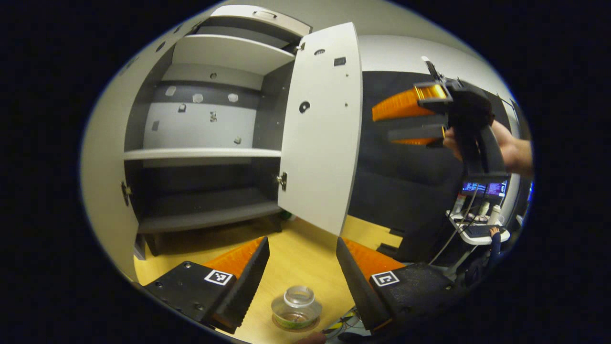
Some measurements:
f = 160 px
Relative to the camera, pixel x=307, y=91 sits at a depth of 0.367 m.
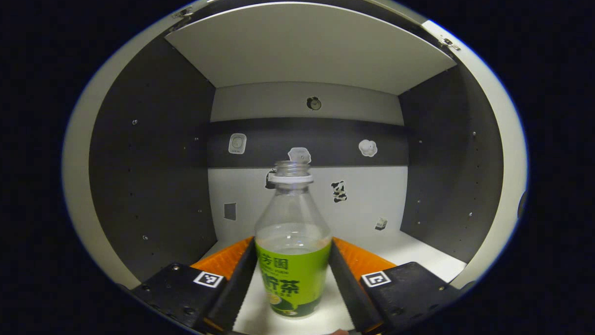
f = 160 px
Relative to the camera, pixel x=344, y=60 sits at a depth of 0.220 m.
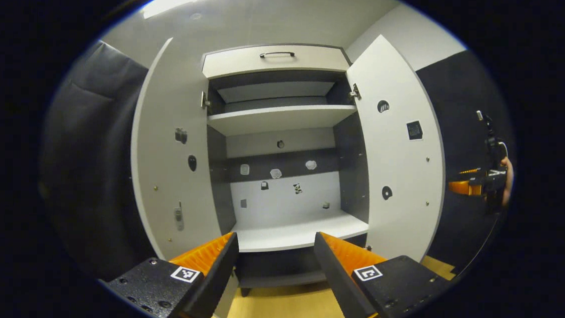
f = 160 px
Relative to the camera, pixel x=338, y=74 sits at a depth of 0.458 m.
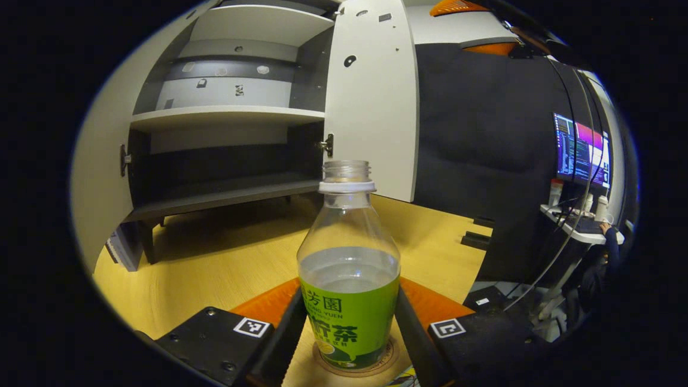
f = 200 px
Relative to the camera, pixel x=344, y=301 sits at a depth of 0.088 m.
